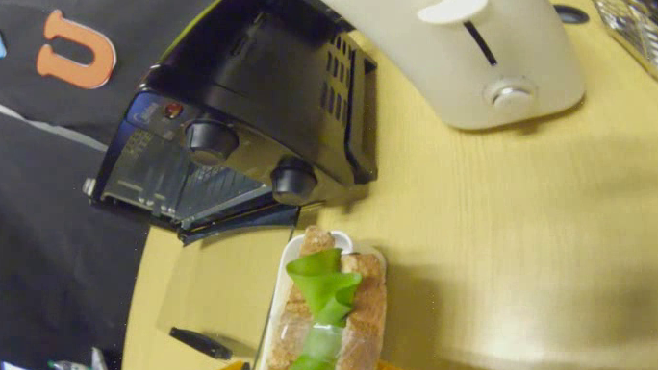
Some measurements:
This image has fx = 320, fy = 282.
- is the spot at pixel 58,311 nearer to camera compared to the spot at pixel 412,185
Write 1 for yes and 0 for no.
- 0
- is the spot at pixel 395,258 nearer to camera compared to the spot at pixel 95,211
Write 1 for yes and 0 for no.
- 1
- is the spot at pixel 531,277 nearer to camera compared to the spot at pixel 79,123
Write 1 for yes and 0 for no.
- 1
- Depth to the spot at pixel 134,108, please. (in mm) Roughly is fine.
- 155 mm.
- How far do you reckon the spot at pixel 134,108 is from the spot at pixel 95,211 in mm? Roughly is fine.
- 1207 mm.
- The spot at pixel 531,277 to the spot at pixel 412,185, how far in mm? Roughly is fine.
- 123 mm.
